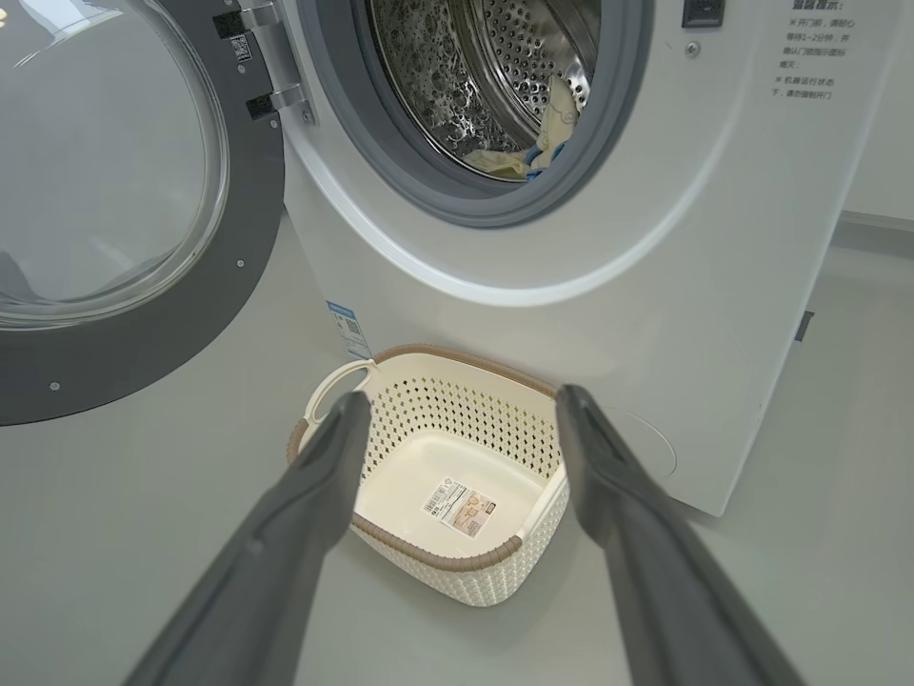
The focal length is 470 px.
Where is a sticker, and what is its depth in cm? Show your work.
Position in the image: (459, 506)
Endpoints: (435, 490), (485, 523)
Apparent size = √((485 - 435)² + (523 - 490)²) = 60 px
Physical size ≈ 7.2 cm
Distance from the camera = focal length · physical size / apparent size = 470 · 7.2 / 60 = 56.4 cm
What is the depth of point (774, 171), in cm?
26.2
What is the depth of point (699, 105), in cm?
27.9
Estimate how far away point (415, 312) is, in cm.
57.8
